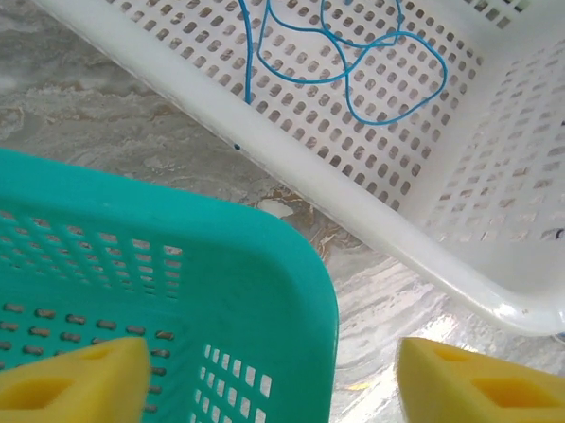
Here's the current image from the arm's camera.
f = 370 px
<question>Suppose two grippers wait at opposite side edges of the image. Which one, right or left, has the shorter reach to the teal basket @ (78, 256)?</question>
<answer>left</answer>
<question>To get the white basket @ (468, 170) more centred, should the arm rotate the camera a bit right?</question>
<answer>yes</answer>
